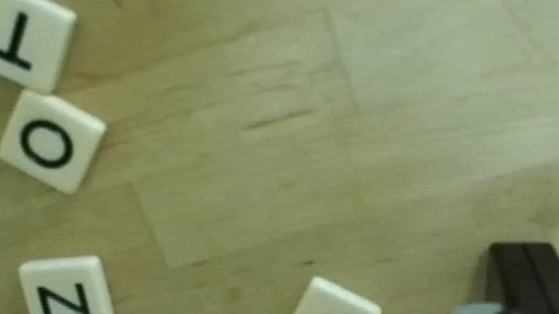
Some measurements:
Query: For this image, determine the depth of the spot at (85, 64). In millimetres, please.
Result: The camera is 170 mm from the spot at (85, 64).
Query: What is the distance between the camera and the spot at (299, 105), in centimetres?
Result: 16.5 cm or so.
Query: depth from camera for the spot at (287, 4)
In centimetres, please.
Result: Close to 15.9 cm.
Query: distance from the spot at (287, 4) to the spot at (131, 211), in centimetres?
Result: ~6.1 cm
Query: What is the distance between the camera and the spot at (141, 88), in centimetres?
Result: It's 17.0 cm away.
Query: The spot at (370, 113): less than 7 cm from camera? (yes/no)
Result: No
